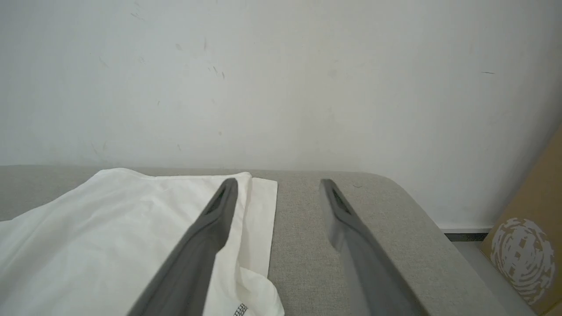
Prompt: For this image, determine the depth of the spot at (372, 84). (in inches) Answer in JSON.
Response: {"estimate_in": 20.9}

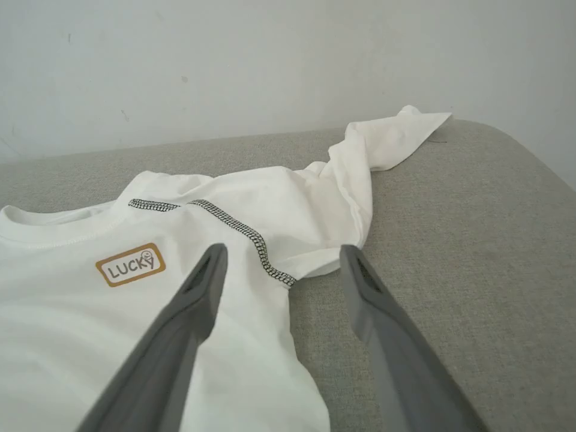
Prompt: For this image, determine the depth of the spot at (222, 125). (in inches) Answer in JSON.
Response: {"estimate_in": 20.3}

